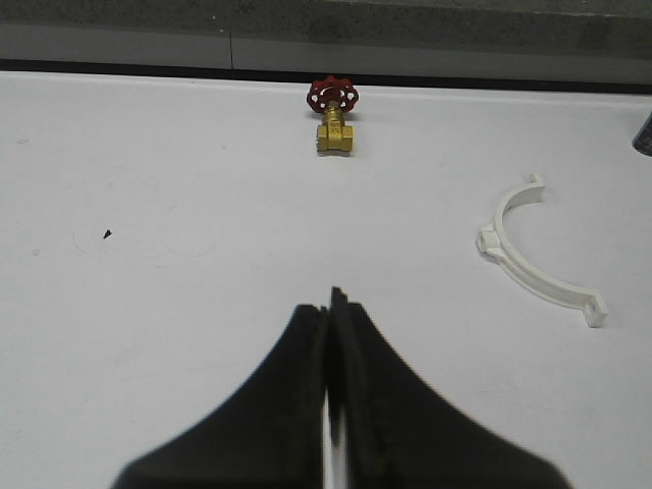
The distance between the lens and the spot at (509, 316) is 0.375 m.
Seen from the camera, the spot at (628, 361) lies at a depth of 0.355 m.
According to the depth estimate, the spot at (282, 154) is 0.486 m from the camera.
